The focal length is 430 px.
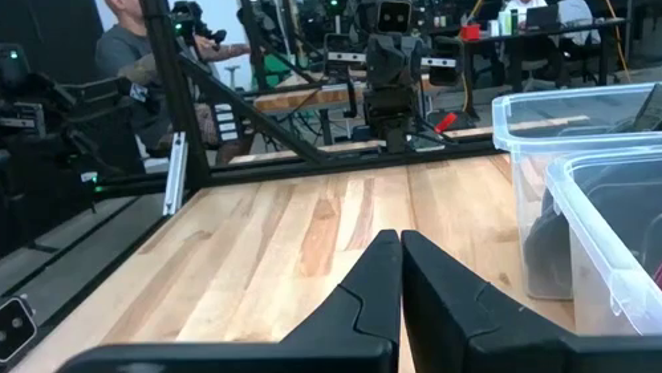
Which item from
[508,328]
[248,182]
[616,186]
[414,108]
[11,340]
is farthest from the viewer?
[248,182]

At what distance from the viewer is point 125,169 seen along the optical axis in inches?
37.30

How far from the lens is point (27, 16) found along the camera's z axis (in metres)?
2.81

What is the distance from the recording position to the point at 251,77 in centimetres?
207.8

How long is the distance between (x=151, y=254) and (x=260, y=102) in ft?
4.24

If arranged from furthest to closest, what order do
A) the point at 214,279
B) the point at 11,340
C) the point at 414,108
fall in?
the point at 414,108, the point at 214,279, the point at 11,340

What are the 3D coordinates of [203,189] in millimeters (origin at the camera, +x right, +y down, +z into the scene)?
(-231, 5, 810)

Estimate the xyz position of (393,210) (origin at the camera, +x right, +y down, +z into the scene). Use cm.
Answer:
(8.6, 3.3, 58.5)

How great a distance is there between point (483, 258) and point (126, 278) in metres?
0.41

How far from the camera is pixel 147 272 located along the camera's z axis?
0.53 metres

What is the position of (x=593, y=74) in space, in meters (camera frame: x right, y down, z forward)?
(2.765, -1.172, 4.283)

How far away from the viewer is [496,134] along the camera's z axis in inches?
13.00

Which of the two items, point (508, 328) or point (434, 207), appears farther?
point (434, 207)

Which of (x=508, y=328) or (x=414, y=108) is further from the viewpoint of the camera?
(x=414, y=108)

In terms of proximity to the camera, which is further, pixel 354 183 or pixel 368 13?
pixel 354 183

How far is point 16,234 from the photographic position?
9.369 ft

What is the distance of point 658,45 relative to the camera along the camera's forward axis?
13.289ft

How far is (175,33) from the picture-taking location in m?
0.72

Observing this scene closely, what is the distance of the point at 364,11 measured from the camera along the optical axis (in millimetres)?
607

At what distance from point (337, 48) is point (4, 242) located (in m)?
3.01

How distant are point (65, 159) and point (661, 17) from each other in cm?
515.5

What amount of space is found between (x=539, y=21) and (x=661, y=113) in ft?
14.29

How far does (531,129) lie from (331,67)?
26.6 cm
